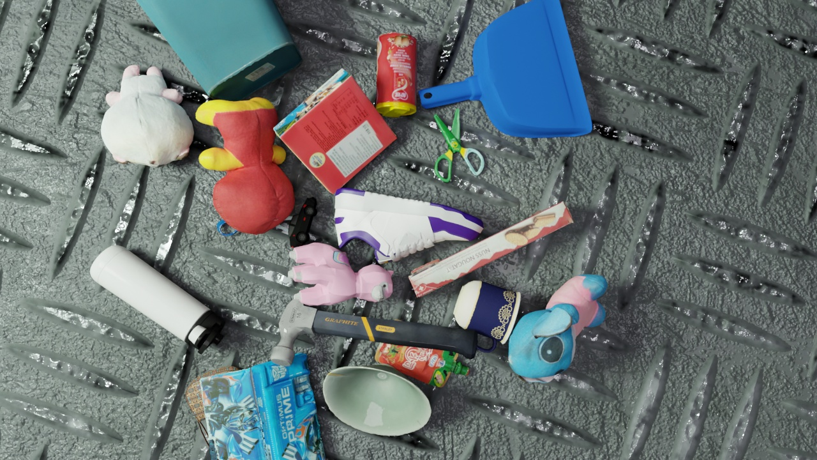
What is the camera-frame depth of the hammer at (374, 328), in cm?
92.0
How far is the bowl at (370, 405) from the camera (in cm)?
93.7
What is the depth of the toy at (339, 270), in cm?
92.8
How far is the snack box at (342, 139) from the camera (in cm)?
92.6
